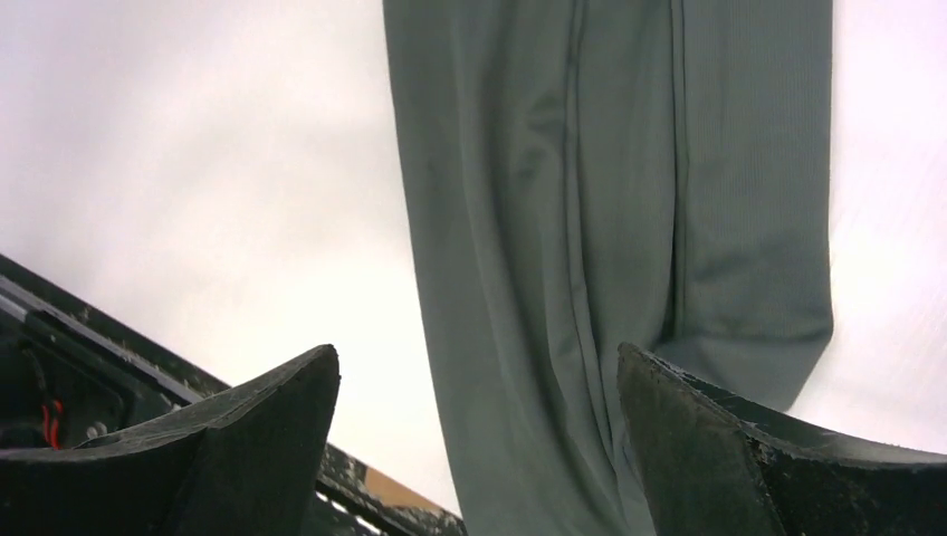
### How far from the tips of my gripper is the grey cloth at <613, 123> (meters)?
0.153 m

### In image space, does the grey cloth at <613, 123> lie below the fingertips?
no

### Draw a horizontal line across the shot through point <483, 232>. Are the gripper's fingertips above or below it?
below

